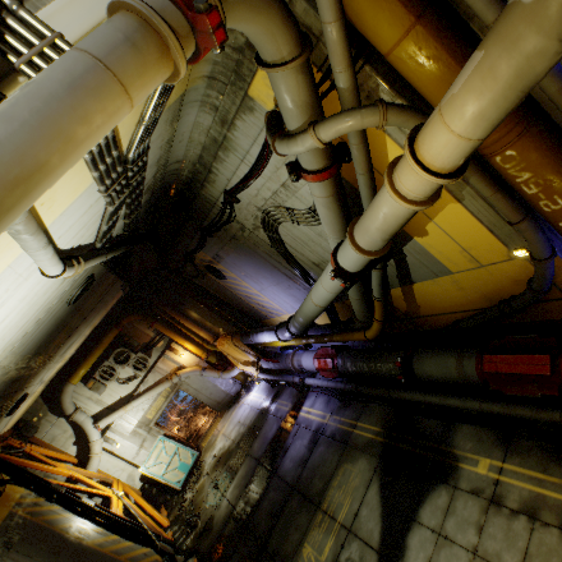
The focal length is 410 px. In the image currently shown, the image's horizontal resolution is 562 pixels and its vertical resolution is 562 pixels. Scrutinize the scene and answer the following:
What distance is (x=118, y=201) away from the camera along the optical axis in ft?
21.5

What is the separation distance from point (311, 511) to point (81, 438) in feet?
42.8

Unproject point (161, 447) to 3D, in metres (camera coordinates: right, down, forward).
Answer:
(-5.17, 7.42, 19.25)

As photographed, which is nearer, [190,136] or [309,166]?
[309,166]

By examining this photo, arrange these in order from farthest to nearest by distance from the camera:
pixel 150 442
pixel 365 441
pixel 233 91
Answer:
pixel 150 442, pixel 365 441, pixel 233 91

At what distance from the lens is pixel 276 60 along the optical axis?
423 centimetres

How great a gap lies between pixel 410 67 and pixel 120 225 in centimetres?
676

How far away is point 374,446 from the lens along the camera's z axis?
9128mm

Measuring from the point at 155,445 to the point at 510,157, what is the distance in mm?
19136

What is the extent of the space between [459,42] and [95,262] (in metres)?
6.58

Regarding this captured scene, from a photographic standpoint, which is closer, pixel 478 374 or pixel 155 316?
pixel 478 374

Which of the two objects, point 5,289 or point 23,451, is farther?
point 23,451

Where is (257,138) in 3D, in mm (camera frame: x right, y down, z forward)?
(-353, -2376, 6838)

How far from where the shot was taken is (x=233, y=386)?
2094cm

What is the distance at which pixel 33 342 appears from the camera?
9.57m

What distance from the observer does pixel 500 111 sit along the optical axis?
110 inches

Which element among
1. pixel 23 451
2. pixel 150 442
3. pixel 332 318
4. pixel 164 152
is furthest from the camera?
pixel 150 442

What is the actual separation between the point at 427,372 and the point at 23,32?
7819 millimetres

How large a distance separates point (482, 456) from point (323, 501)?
172 inches

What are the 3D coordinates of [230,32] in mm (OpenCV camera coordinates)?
(-605, -3134, 5184)

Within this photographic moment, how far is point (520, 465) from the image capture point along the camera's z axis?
5849 mm

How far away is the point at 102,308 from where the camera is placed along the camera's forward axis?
16.7 m

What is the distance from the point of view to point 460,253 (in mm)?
6324
